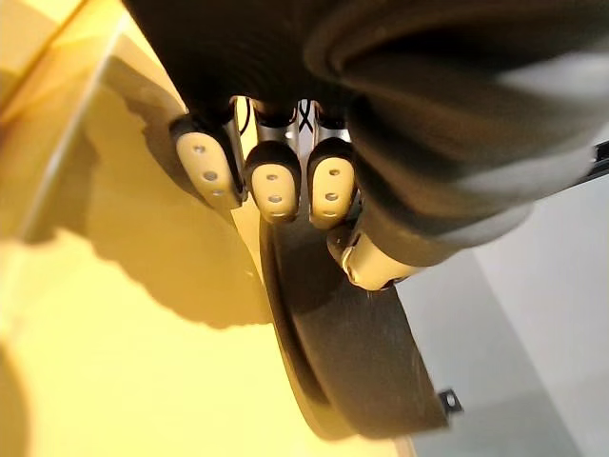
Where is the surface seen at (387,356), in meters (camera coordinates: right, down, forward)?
(0.032, 0.052, 0.126)

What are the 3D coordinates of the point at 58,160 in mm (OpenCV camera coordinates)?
(-65, -20, 73)

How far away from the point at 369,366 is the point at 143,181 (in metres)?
0.12

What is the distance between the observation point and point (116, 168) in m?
0.09

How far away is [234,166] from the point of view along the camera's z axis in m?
0.10

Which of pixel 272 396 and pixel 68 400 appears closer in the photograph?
pixel 68 400

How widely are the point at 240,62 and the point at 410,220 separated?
0.05 metres

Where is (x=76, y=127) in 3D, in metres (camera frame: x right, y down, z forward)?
(-0.066, -0.031, 0.080)

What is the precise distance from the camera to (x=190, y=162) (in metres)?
0.09

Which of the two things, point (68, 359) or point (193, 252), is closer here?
point (68, 359)

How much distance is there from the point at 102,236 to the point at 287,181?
0.06 metres

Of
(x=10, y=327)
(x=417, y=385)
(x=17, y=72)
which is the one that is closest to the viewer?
(x=10, y=327)

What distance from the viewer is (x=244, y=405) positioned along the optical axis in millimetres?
115

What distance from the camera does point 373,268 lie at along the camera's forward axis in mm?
89

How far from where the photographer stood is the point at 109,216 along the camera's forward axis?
8.3cm

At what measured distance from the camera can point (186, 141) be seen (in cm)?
8.5

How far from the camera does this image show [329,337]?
0.14m

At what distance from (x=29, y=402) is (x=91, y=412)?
14 millimetres

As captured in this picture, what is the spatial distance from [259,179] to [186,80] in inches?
1.55

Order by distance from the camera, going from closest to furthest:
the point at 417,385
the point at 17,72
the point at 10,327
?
the point at 10,327
the point at 17,72
the point at 417,385

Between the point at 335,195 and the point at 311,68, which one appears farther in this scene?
the point at 335,195

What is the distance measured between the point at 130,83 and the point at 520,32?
117mm

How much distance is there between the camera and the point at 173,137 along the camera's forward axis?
0.279 ft
